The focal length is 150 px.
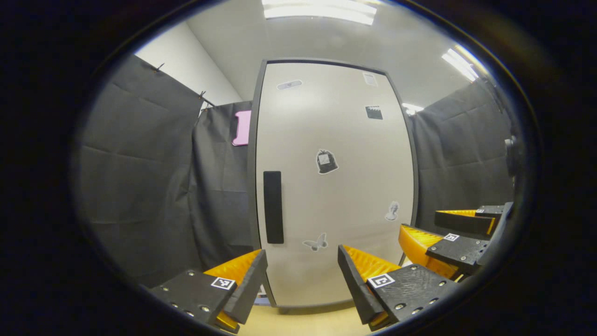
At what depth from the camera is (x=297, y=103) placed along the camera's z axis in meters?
0.32

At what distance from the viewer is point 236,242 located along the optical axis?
92.8cm

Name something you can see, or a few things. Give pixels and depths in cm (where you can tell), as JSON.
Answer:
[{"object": "handle", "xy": [273, 206], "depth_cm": 26.6}, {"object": "cabinet", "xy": [333, 182], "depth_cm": 30.6}, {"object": "wooden table", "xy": [298, 322]}]

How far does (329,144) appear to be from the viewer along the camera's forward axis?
0.32m

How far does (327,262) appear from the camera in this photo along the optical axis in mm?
289

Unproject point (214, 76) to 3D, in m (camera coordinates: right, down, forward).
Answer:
(-1.408, -1.793, 1.758)

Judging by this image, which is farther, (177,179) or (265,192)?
(177,179)

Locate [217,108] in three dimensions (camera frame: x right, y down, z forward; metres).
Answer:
(-0.800, -0.691, 1.208)

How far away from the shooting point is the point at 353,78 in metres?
0.34

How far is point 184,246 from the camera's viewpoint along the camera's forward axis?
2.306ft

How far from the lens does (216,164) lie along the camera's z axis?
1071 mm

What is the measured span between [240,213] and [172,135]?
2.830 ft

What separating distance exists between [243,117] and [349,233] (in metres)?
1.31

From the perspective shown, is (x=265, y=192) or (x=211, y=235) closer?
(x=265, y=192)

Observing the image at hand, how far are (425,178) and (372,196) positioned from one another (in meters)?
0.86

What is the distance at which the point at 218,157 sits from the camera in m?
1.09

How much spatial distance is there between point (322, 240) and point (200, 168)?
1.11m
